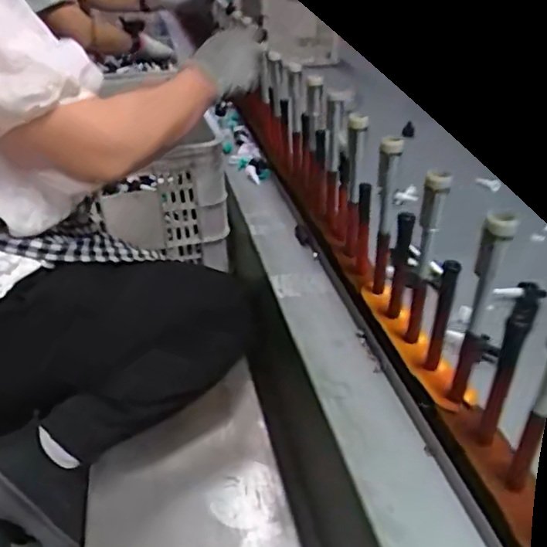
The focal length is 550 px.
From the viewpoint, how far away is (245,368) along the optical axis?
935 millimetres

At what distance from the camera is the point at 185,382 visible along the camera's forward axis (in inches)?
31.04

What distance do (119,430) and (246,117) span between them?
878mm

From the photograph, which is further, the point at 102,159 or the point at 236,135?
the point at 236,135

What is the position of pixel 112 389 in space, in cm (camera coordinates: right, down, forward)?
(-22.2, 16.0, 76.1)

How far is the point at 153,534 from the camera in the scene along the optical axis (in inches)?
27.40

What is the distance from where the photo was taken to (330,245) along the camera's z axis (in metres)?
0.885

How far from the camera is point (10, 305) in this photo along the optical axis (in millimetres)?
662

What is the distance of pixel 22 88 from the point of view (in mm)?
562

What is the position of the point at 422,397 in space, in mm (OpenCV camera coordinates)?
(171, 142, 634)

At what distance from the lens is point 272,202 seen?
3.440ft

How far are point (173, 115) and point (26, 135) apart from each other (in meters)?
0.279

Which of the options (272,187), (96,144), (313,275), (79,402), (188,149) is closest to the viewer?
(96,144)

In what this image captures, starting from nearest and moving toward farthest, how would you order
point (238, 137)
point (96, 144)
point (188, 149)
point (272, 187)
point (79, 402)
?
1. point (96, 144)
2. point (79, 402)
3. point (188, 149)
4. point (272, 187)
5. point (238, 137)

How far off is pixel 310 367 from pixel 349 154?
329 millimetres

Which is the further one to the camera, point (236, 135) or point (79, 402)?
point (236, 135)

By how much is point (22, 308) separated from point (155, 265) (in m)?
0.212

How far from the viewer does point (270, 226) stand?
1008mm

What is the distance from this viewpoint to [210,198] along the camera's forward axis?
1.046m

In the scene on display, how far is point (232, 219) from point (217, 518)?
55.7 centimetres

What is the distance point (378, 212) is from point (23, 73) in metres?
0.481

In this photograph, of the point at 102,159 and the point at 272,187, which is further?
the point at 272,187

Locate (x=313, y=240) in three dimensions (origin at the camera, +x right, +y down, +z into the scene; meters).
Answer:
(0.066, -0.055, 0.923)
